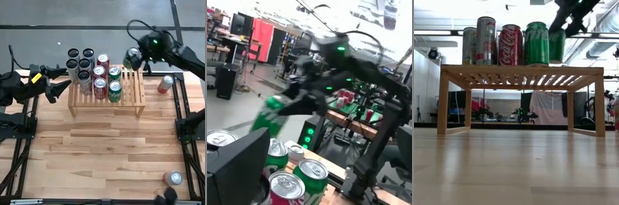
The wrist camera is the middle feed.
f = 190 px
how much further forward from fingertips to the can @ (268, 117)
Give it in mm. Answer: about 263 mm
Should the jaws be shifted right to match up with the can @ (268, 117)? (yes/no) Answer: no
